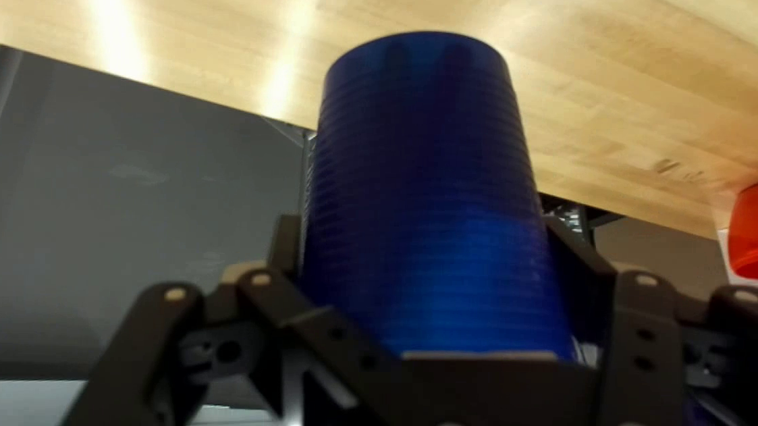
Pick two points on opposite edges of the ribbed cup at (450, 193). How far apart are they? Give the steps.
Physical span ≈ 6.6 cm
Edges: (308, 189), (538, 197)
Apparent span = sqrt((538 - 308)^2 + (197 - 189)^2) = 230 px
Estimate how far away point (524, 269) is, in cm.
12.3
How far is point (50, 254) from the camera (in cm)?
110.2
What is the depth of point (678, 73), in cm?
34.7
